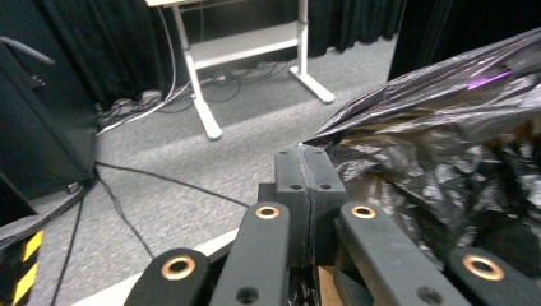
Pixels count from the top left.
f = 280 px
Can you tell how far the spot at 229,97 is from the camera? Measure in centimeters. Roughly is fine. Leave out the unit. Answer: 185
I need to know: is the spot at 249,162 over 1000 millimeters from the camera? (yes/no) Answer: Yes.
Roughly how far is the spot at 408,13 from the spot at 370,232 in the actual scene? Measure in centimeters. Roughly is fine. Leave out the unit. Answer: 144
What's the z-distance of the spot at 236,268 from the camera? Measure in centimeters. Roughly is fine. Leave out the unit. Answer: 5
